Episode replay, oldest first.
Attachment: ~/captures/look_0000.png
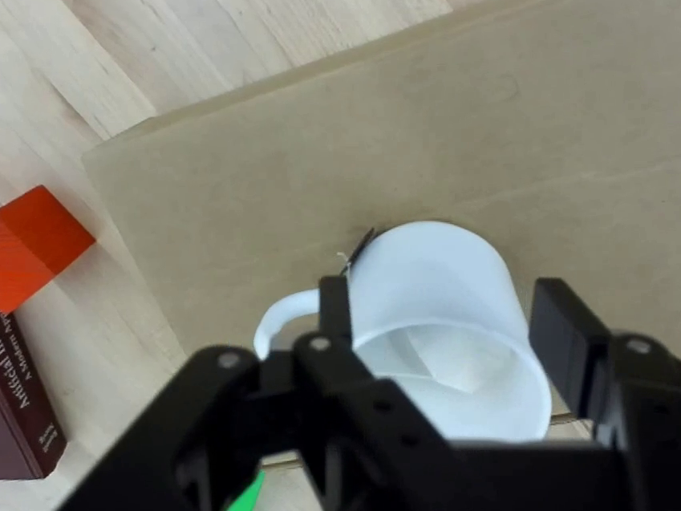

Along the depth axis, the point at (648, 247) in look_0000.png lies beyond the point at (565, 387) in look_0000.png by 119 millimeters.
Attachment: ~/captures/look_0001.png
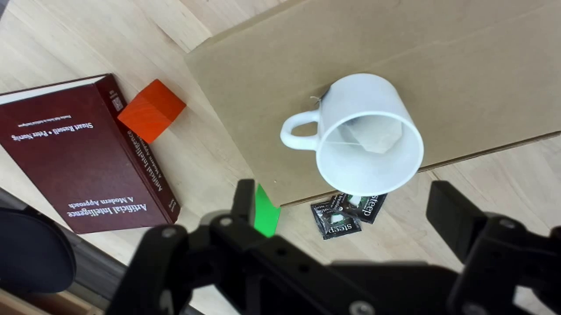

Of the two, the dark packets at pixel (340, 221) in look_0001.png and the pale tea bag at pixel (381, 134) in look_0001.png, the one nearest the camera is the pale tea bag.
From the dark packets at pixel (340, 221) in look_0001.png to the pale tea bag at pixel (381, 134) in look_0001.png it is 258 millimeters.
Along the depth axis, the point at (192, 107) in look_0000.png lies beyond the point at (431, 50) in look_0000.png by 72 millimeters.
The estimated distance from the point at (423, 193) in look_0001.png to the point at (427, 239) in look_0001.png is 100 millimeters.
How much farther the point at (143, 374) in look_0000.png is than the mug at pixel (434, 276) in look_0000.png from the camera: 223 millimeters.
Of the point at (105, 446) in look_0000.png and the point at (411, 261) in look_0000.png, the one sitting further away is the point at (105, 446) in look_0000.png.
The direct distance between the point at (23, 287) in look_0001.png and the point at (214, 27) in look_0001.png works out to 1663 millimeters.
